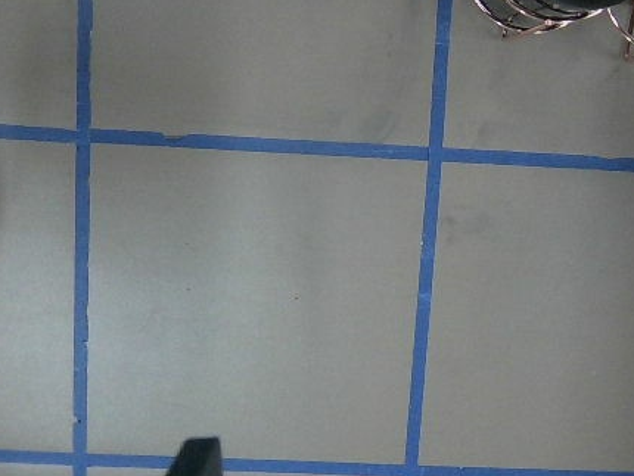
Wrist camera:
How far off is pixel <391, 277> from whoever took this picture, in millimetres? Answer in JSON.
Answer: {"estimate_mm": 491}
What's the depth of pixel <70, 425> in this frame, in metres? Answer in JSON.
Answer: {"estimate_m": 0.525}
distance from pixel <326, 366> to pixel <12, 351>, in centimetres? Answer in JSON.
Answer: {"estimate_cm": 22.5}
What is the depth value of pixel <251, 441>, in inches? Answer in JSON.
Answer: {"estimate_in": 20.5}
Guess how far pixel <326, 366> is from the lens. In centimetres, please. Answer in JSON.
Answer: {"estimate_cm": 50.7}
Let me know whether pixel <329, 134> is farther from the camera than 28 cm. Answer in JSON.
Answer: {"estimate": true}
